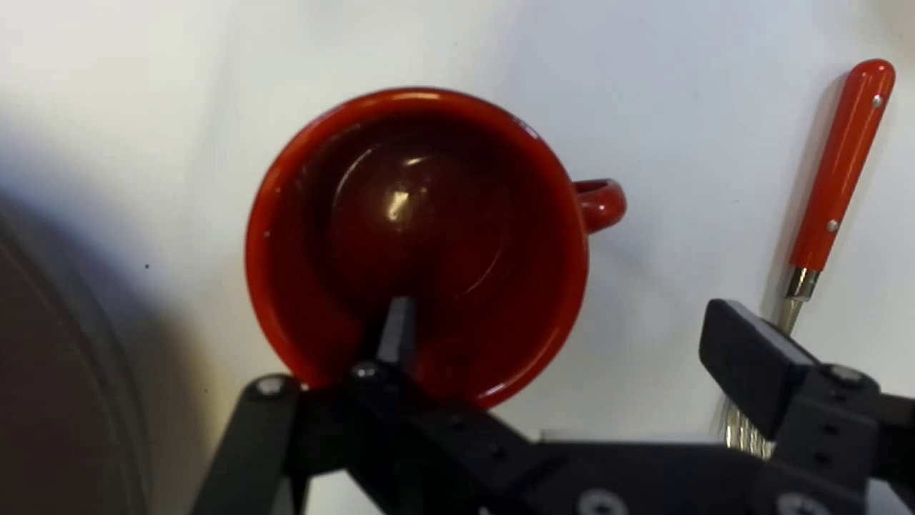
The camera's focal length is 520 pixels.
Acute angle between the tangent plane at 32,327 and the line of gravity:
86 degrees
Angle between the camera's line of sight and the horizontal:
77 degrees
